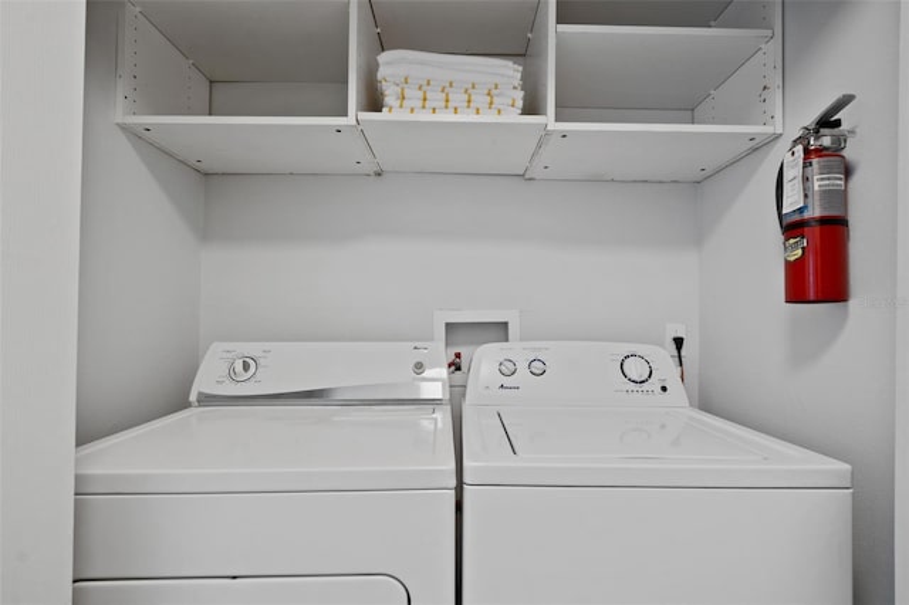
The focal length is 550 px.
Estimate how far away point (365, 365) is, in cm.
151.1
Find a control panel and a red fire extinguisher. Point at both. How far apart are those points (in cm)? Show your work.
Control panel: pixel (321, 371), depth ≈ 150.1 cm
Red fire extinguisher: pixel (815, 210), depth ≈ 113.3 cm
Offset in the image plane ≈ 118.0 cm
Depth offset = 150.1 - 113.3 = 36.8 cm
Straight-line distance = sqrt(offset in the image plane^2 + depth offset^2) = sqrt(118.0^2 + 36.8^2) = 123.6 cm
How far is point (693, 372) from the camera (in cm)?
177.5
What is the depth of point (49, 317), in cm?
88.6
